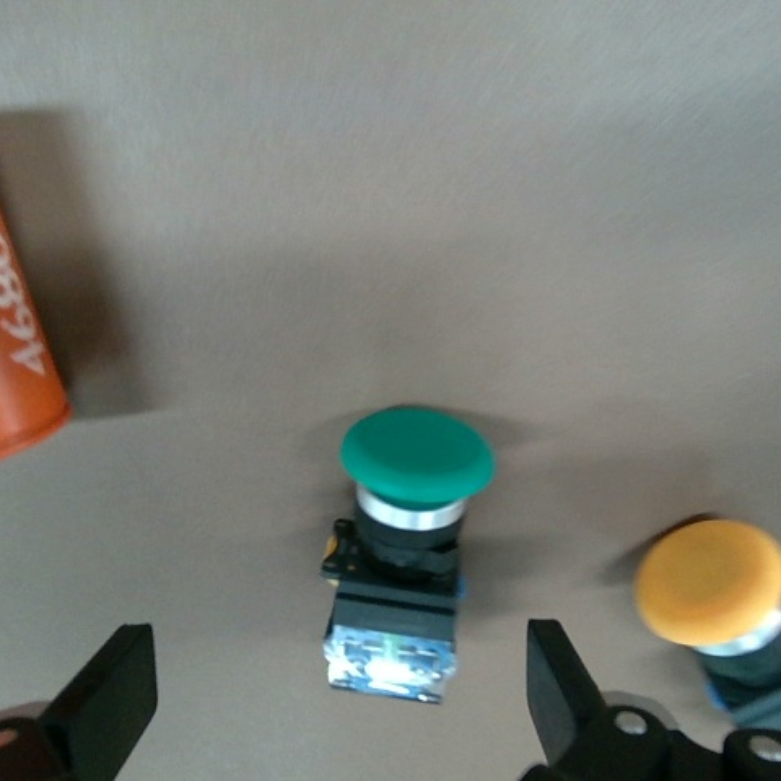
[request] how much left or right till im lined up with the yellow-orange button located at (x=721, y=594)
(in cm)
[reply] right by 9.7
